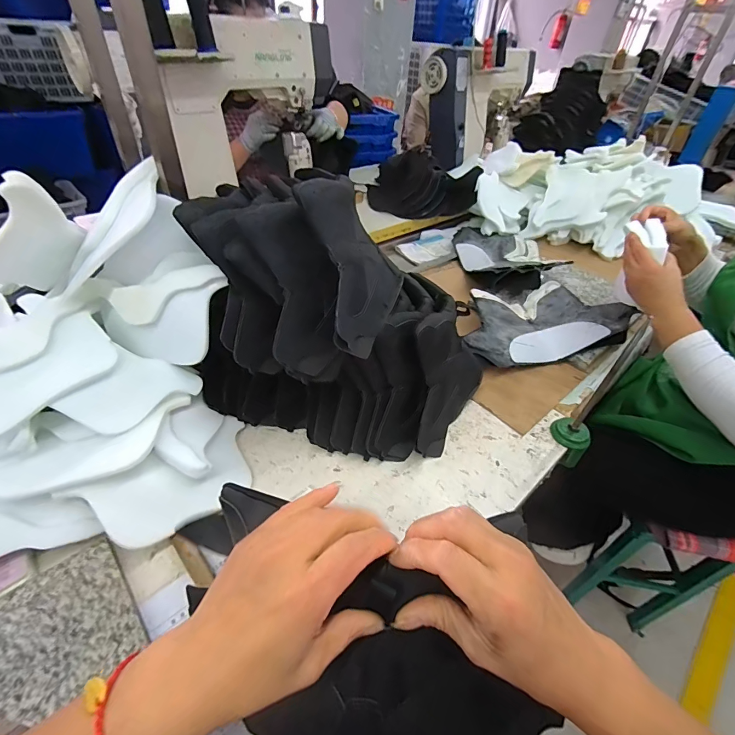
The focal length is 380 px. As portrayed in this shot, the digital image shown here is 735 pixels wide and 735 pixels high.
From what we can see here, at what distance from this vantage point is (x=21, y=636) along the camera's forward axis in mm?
380

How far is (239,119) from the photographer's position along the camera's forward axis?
121.9cm

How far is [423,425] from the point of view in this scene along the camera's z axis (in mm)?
568

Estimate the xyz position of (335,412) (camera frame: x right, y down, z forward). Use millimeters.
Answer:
(-49, 68, 588)

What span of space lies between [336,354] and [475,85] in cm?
150.3

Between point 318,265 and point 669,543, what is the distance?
82.3 centimetres

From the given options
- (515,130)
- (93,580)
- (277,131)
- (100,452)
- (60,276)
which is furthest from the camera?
(515,130)

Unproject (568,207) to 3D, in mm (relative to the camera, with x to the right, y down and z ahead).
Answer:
(610, -484, 1161)

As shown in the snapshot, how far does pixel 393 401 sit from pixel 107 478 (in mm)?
376

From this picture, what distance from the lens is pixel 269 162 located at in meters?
1.239

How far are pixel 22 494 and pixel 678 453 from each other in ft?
3.259

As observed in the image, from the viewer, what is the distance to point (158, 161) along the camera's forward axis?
51.1 centimetres

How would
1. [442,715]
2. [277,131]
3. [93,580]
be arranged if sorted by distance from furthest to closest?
[277,131] > [93,580] > [442,715]

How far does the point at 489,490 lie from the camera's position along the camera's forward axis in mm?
557

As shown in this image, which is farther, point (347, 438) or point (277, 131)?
point (277, 131)

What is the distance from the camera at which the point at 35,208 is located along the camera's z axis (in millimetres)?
454

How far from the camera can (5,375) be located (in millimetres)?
438

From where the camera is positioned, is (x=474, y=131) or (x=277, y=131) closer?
(x=277, y=131)

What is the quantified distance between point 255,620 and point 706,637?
1443 millimetres

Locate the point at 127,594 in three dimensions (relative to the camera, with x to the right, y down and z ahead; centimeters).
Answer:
(-25.7, 24.4, 41.2)

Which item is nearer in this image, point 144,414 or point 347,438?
point 144,414

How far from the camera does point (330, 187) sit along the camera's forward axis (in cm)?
48.3

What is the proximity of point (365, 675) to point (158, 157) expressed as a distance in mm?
611
